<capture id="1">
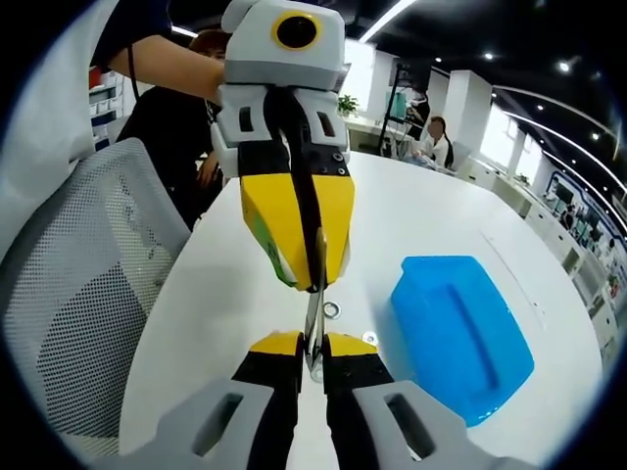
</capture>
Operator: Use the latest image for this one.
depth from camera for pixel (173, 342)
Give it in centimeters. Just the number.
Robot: 13.4
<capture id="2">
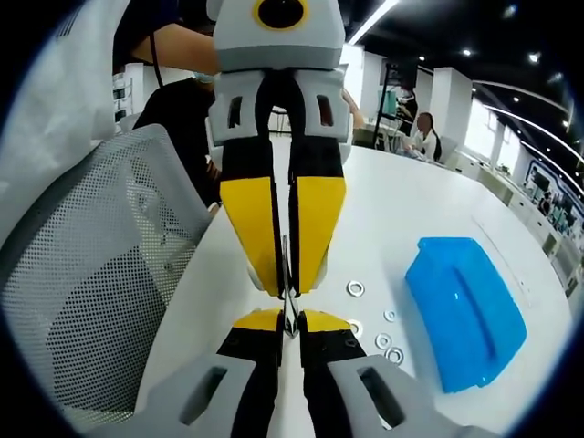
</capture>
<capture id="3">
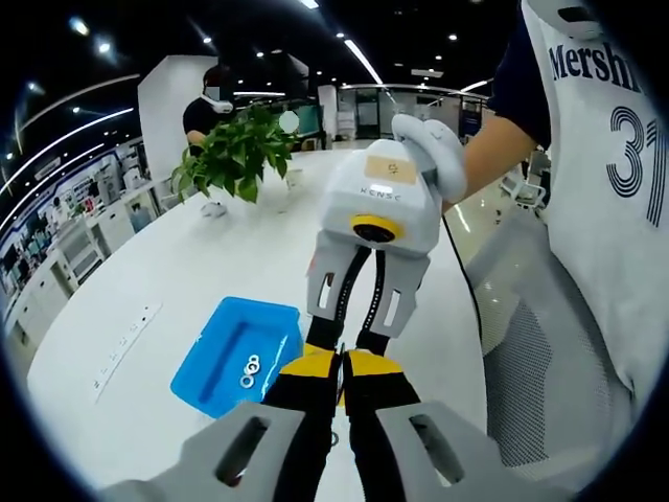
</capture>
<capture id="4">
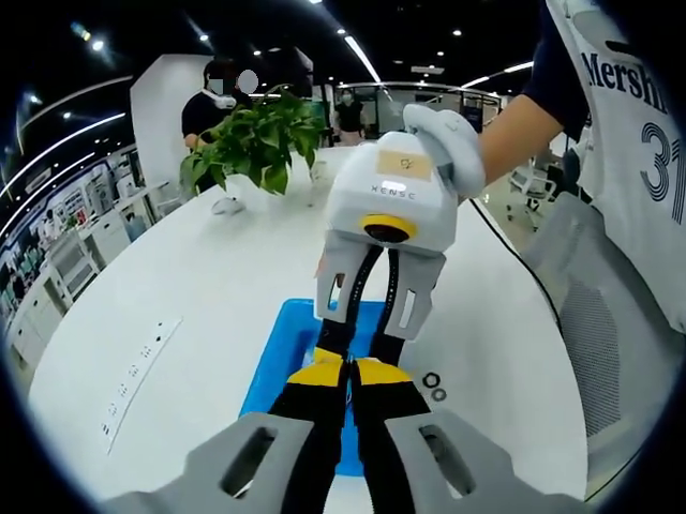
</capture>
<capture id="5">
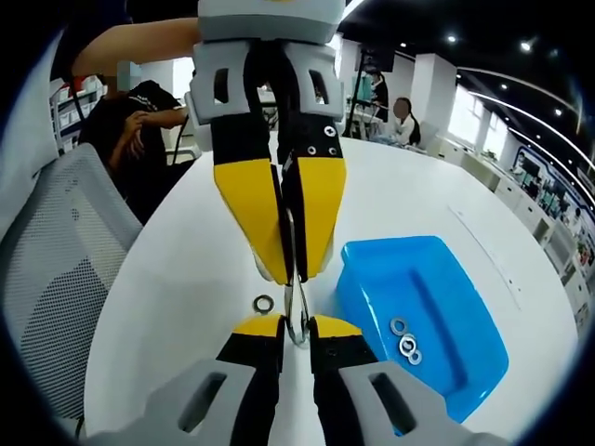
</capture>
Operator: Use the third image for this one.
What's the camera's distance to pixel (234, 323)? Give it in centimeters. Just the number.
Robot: 30.1
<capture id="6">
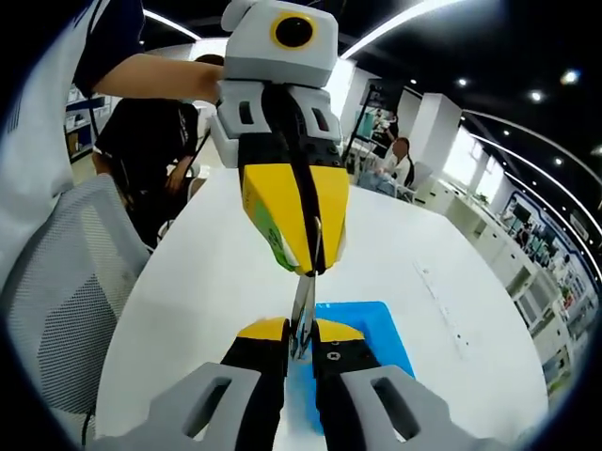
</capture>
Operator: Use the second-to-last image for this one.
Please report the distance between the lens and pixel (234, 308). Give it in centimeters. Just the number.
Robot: 15.6
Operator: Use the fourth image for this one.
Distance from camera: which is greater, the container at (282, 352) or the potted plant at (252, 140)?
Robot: potted plant
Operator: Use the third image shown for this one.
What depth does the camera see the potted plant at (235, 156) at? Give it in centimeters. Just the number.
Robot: 46.6
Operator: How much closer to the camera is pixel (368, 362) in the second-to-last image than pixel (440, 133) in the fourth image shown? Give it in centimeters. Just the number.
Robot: 3.8
